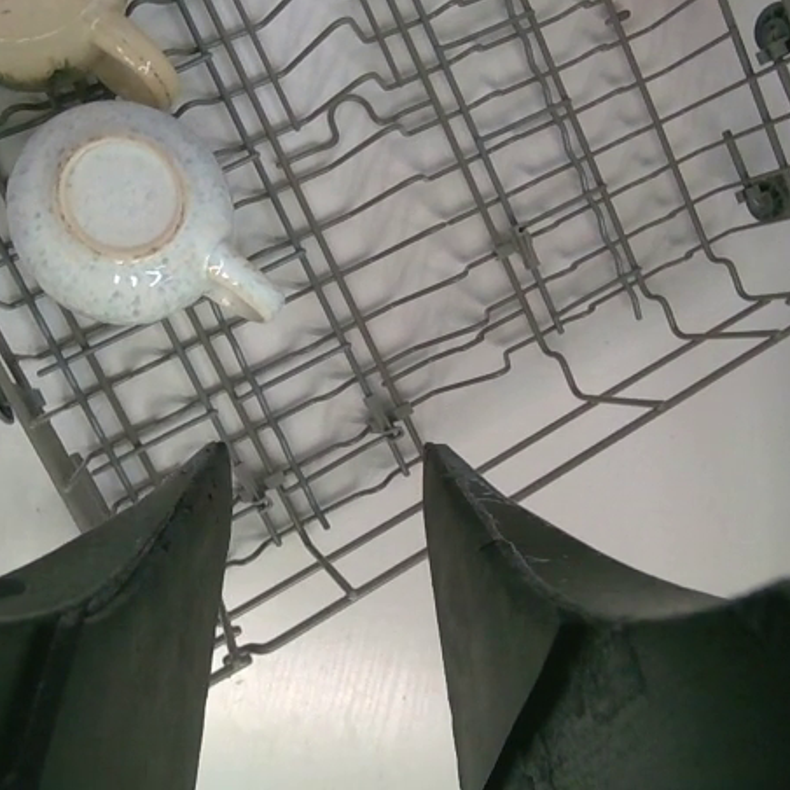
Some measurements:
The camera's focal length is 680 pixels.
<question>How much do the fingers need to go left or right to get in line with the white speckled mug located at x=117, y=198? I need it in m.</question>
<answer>0.084 left</answer>
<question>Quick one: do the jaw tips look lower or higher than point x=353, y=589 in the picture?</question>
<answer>higher</answer>
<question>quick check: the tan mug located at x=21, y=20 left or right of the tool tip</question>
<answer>left</answer>
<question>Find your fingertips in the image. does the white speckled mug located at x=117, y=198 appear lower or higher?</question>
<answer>higher</answer>
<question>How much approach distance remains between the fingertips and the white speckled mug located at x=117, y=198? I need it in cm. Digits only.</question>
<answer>14.7</answer>
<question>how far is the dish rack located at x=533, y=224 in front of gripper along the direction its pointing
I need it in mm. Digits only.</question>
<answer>259</answer>
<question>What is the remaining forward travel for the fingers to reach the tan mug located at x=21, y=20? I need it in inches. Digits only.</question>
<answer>7.9</answer>
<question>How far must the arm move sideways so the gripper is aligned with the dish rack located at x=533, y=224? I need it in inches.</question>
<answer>5.0 right</answer>
